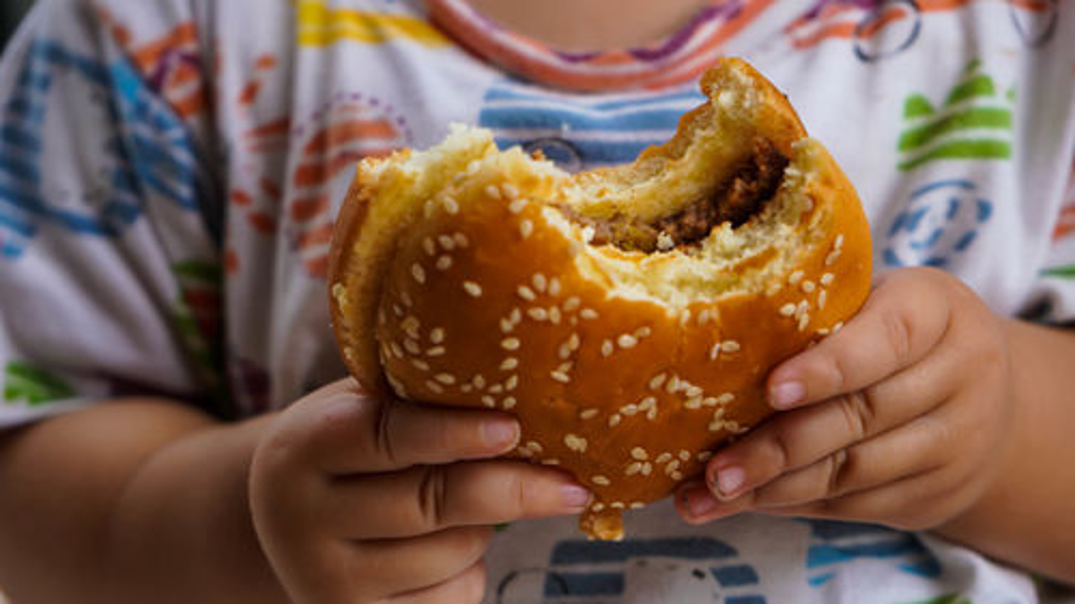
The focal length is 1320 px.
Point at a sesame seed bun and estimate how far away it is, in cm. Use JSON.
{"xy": [605, 304], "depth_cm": 23.8}
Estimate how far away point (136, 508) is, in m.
0.341
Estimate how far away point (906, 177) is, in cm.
35.3
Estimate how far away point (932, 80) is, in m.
0.354
